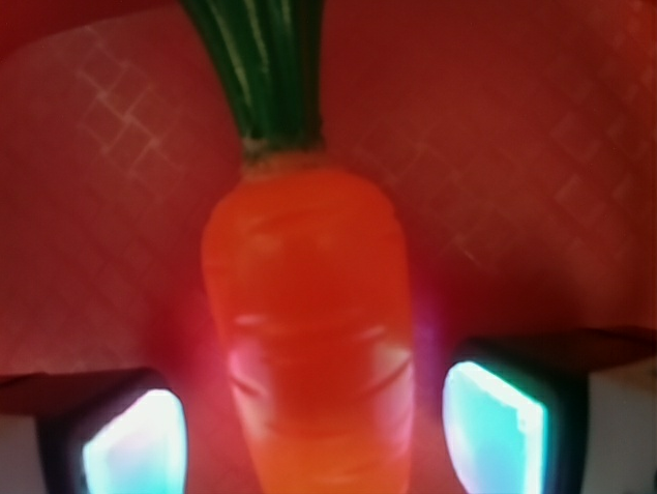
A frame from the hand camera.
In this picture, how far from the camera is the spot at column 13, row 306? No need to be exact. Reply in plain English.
The camera is 8cm from the spot at column 13, row 306.
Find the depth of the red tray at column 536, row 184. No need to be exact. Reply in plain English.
7cm or so.
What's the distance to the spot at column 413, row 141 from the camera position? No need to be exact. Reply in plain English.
Around 7cm.
